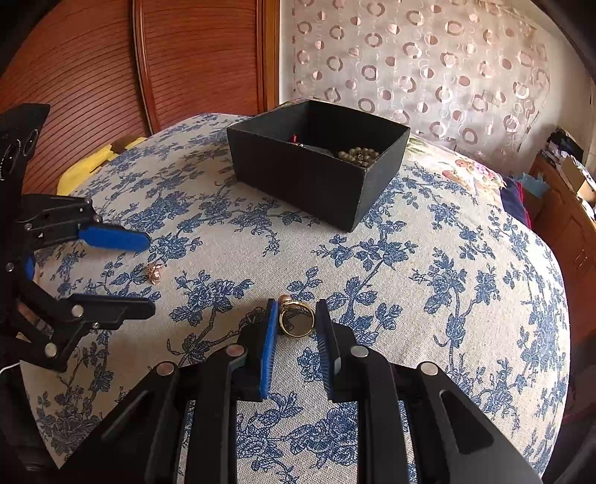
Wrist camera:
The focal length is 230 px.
[request] How far into the scene is pixel (117, 133), counting from the camera?
[reply] 23.1 inches
[request] How far into the scene is pixel (235, 225), counting from the camera?
[reply] 6.9 inches
[request] How far into the scene is pixel (361, 248), counting from the camera?
[reply] 6.4 inches
[request] How far into the scene is pixel (262, 224), counting from the camera?
[reply] 7.0 inches
[request] How far into the scene is pixel (449, 131), counting from the camera?
[reply] 55.4 inches
